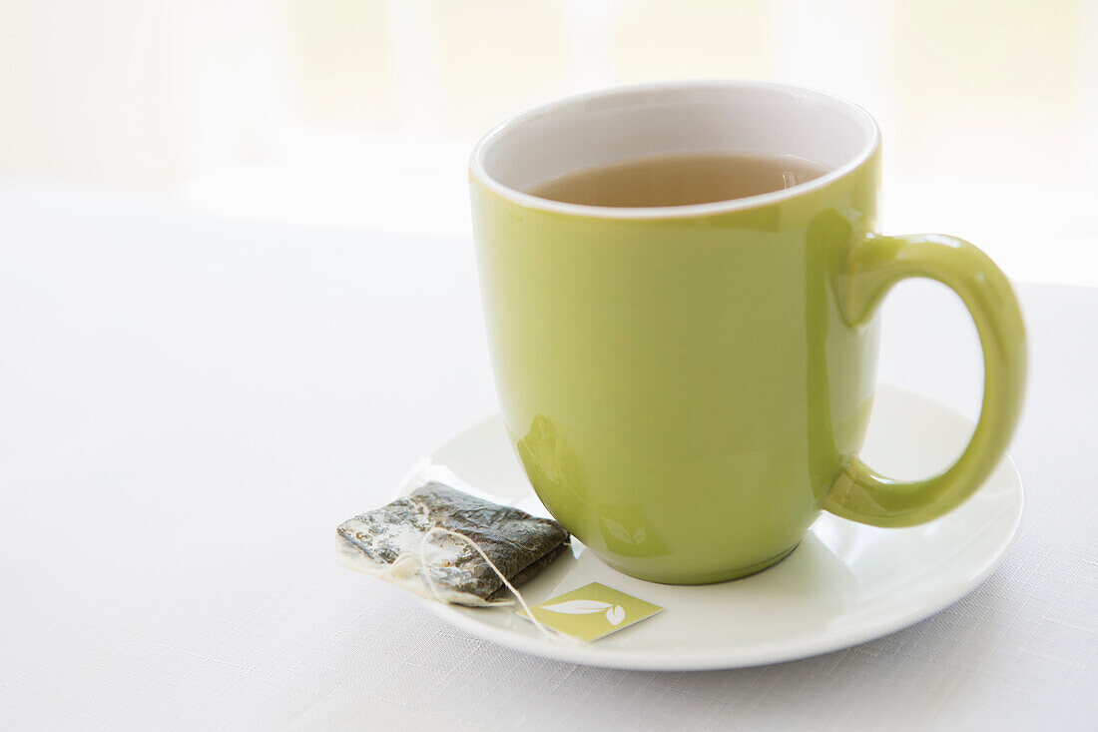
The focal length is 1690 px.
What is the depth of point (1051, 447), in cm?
44.6
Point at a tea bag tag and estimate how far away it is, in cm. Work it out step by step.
Position in the image: (590, 612)
Opposite edges: (519, 614), (662, 608)
Apparent size = √((662 - 519)² + (614 - 608)²) = 143 px
Physical size ≈ 3.2 cm
Depth = focal length × physical size / apparent size = 1690 × 3.2 / 143 = 37.8 cm
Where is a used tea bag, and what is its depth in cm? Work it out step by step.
Position in the image: (450, 555)
Opposite edges: (338, 539), (562, 550)
Apparent size = √((562 - 338)² + (550 - 539)²) = 224 px
Physical size ≈ 5.2 cm
Depth = focal length × physical size / apparent size = 1690 × 5.2 / 224 = 39.2 cm
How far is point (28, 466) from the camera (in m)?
0.493
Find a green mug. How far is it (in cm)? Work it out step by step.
Position in the image: (712, 332)
Opposite edges: (474, 152), (948, 508)
Apparent size = √((948 - 474)² + (508 - 152)²) = 593 px
Physical size ≈ 13.0 cm
Depth = focal length × physical size / apparent size = 1690 × 13.0 / 593 = 37.0 cm
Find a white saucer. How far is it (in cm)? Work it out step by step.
Position in the image: (788, 593)
Opposite edges: (427, 602), (1011, 536)
Apparent size = √((1011 - 427)² + (602 - 536)²) = 588 px
Physical size ≈ 13.4 cm
Depth = focal length × physical size / apparent size = 1690 × 13.4 / 588 = 38.5 cm
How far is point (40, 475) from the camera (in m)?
0.488
